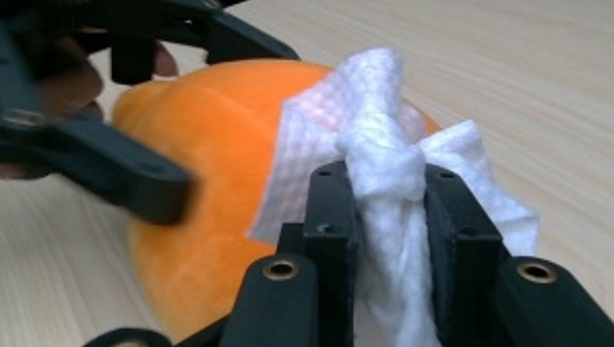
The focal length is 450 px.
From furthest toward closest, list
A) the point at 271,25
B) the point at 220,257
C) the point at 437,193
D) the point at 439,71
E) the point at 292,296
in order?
the point at 271,25 → the point at 439,71 → the point at 220,257 → the point at 437,193 → the point at 292,296

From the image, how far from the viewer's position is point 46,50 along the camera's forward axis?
0.586 ft

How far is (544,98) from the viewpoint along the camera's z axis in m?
0.314

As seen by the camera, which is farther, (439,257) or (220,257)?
(220,257)

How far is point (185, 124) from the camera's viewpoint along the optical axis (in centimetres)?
13.5

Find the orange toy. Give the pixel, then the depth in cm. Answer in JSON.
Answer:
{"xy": [197, 155], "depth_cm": 12.4}

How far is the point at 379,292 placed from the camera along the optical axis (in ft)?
0.279

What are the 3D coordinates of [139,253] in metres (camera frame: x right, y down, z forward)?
(-0.052, 0.025, 0.143)

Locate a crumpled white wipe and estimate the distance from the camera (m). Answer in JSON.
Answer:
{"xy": [375, 124], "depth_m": 0.099}

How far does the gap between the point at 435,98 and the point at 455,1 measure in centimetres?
19.9

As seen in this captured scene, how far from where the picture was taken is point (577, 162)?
0.852 feet

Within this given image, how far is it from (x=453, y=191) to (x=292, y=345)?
4.9cm

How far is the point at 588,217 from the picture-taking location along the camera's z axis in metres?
0.228

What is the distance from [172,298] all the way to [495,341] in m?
0.084

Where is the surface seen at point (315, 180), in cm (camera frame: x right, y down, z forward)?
(0.2, 0.1, 9.2)

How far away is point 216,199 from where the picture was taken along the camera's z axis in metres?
0.115

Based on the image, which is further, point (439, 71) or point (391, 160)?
point (439, 71)

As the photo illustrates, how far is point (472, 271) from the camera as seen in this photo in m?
0.073

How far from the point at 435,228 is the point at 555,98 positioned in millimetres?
284
